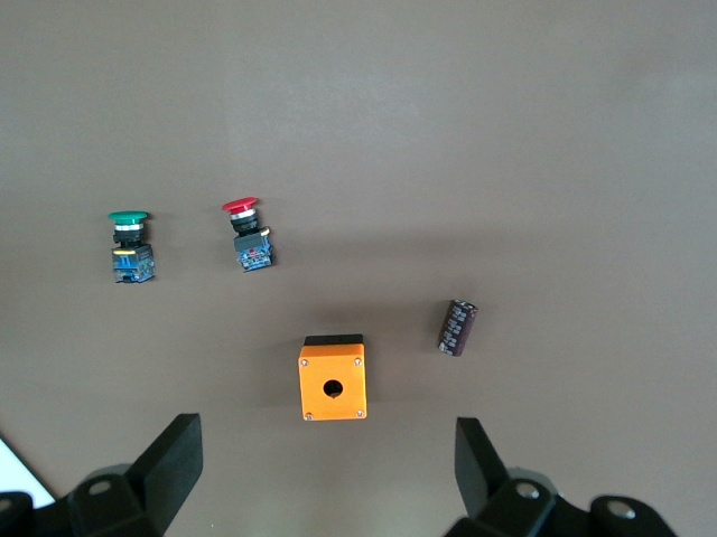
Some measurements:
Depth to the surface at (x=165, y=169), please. Somewhere near 19.0 inches.
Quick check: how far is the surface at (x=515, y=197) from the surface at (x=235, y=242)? roughly 12.5 inches
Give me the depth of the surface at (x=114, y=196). Depth: 19.2 inches.
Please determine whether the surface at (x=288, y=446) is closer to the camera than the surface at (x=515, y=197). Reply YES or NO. NO
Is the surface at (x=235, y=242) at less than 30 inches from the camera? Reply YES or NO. YES
